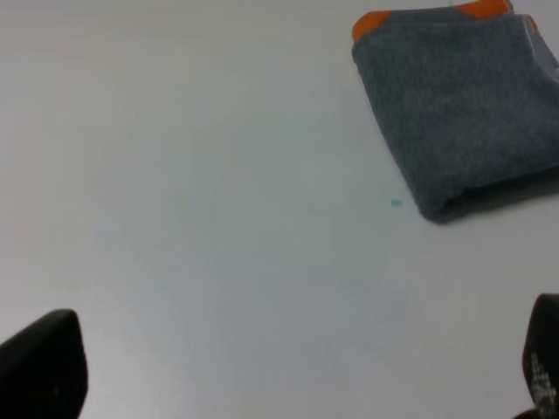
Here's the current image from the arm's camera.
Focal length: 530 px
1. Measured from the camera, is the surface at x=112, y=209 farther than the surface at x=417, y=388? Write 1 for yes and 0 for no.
1
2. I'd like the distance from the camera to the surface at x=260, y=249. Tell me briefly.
It's about 404 mm away.
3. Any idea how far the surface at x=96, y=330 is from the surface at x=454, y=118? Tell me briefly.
Close to 316 mm.
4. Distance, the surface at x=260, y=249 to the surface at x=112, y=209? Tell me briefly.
I get 123 mm.
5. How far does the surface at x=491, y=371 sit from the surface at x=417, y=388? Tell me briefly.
The distance is about 51 mm.
